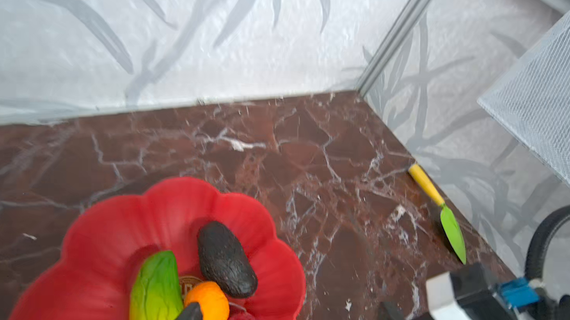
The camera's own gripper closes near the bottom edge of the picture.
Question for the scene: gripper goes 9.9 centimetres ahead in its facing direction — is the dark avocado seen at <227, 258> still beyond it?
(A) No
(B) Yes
(B)
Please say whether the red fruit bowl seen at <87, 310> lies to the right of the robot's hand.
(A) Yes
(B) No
(B)
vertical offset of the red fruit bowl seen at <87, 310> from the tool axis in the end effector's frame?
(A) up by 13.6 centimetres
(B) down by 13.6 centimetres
(B)
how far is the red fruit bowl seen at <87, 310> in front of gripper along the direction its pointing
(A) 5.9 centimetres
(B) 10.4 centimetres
(B)
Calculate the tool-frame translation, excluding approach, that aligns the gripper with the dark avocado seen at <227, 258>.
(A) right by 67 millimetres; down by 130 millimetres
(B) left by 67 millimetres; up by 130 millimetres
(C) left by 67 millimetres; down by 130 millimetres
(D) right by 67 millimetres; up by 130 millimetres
(C)
